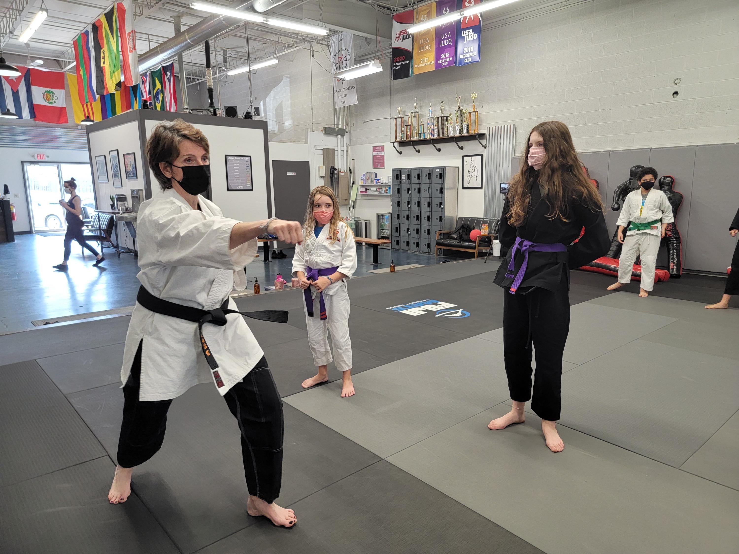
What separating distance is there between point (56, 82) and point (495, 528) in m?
13.4

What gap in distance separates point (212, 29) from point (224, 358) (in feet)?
29.4

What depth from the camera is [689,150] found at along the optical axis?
7164 mm

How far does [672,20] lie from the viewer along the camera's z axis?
7.26 metres

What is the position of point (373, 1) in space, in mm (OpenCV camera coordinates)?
(82, -5879, 10141)

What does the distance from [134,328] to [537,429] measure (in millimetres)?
2156

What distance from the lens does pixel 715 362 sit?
365 cm

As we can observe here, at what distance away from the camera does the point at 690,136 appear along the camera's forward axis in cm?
726

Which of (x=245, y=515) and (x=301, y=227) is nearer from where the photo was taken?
(x=301, y=227)

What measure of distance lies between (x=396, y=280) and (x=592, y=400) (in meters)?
4.26

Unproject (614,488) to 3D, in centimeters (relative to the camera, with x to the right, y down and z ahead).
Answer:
(110, 95, 214)

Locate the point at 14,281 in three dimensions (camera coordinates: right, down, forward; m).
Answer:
(-5.61, 0.07, 7.51)

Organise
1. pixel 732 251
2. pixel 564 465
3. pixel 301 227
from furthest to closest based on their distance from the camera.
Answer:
pixel 732 251 > pixel 564 465 > pixel 301 227

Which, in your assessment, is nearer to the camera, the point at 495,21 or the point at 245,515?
the point at 245,515

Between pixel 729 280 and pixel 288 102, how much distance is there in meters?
12.0

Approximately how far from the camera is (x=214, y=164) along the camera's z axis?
8.58m

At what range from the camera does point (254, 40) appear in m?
13.4

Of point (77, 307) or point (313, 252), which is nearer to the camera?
point (313, 252)

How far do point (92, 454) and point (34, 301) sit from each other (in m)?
4.82

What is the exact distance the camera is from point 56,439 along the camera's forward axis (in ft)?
8.53

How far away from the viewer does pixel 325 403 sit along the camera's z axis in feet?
9.90

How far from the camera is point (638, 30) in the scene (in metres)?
7.61

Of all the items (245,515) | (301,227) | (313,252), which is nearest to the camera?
(301,227)
